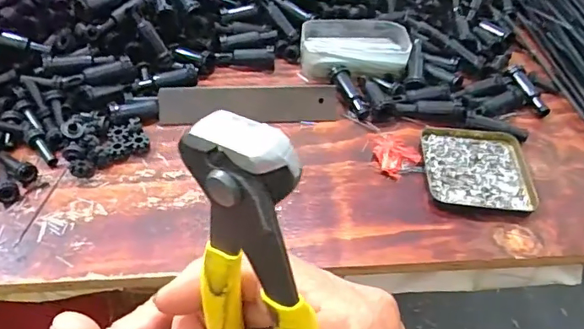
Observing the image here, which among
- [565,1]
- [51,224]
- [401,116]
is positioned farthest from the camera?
[565,1]

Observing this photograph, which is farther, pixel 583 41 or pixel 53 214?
pixel 583 41

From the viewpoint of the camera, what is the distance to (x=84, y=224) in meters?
0.411

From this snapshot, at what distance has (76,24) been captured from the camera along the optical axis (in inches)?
19.98

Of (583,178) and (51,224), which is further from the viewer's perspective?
(583,178)

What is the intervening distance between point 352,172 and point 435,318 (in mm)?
779

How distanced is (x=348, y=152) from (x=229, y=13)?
22.2 centimetres

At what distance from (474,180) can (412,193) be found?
0.061 m

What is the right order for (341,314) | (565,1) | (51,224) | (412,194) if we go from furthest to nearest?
1. (565,1)
2. (412,194)
3. (51,224)
4. (341,314)

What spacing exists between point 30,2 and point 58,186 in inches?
8.40

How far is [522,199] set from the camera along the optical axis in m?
0.448

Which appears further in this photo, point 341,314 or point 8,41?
point 8,41

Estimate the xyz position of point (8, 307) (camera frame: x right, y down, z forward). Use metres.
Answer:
(-0.244, 0.123, 0.430)

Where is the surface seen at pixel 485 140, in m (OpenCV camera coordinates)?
(0.193, -0.024, 0.498)

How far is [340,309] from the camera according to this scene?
0.556ft

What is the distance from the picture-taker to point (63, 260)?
15.30 inches

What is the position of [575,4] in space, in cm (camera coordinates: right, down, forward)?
(33.9, -19.1, 59.8)

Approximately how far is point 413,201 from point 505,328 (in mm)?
791

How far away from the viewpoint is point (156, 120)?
490 millimetres

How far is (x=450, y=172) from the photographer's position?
467mm

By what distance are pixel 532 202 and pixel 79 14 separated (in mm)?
470

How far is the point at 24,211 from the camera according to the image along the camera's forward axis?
16.26 inches

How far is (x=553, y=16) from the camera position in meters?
0.616
